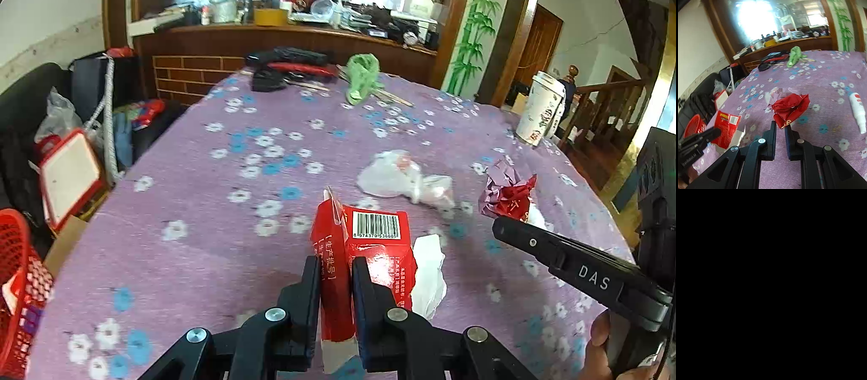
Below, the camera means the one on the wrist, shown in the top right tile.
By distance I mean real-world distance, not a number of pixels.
Report the point-to-point distance between the spot at (841, 137) and the spot at (733, 150).
Around 17.8 cm, point to point.
From where this photo was taken, how far away is the spot at (733, 150)?
Maybe 5.9 cm.
dist the spot at (807, 61) to the spot at (751, 69)?
~88.7 cm
